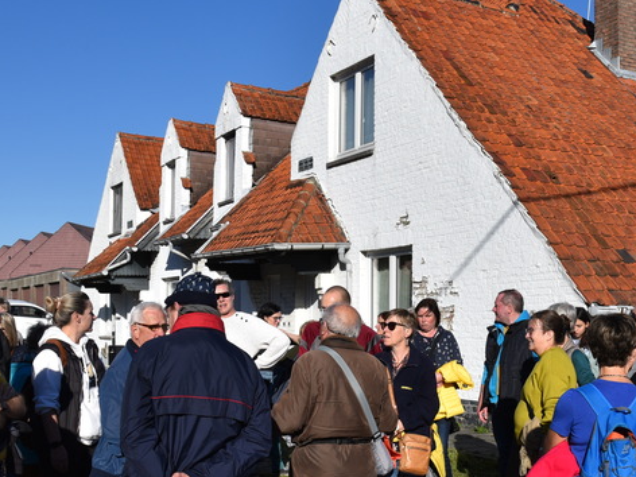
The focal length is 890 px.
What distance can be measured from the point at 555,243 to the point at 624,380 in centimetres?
714

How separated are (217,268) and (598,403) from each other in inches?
504

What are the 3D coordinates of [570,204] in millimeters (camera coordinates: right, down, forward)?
(3396, -465, 11774)

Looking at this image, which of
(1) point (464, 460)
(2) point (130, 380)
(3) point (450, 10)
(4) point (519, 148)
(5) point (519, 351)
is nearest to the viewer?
(2) point (130, 380)

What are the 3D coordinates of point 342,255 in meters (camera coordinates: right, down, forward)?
(0.43, 0.29, 14.83)

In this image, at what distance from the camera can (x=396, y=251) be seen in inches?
546

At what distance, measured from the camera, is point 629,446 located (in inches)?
147

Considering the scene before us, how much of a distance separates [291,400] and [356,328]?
0.59 meters

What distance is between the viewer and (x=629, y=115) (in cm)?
1500

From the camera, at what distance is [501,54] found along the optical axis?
49.4 feet

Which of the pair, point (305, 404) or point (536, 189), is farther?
point (536, 189)

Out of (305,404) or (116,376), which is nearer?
(305,404)

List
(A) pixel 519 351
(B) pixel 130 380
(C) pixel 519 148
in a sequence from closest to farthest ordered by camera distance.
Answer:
(B) pixel 130 380, (A) pixel 519 351, (C) pixel 519 148

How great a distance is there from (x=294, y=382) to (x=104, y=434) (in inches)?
65.7

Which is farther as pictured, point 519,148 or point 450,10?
point 450,10

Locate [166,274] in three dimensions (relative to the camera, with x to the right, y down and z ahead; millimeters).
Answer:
(-3535, 866, 21369)

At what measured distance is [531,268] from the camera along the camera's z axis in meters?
11.1

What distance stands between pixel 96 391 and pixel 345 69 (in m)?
9.77

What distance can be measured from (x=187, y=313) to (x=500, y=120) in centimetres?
955

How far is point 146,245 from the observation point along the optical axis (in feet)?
71.9

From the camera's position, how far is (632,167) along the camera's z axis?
13.3 meters

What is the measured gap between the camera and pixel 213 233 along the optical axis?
57.2ft

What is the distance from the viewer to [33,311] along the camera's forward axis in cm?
2837
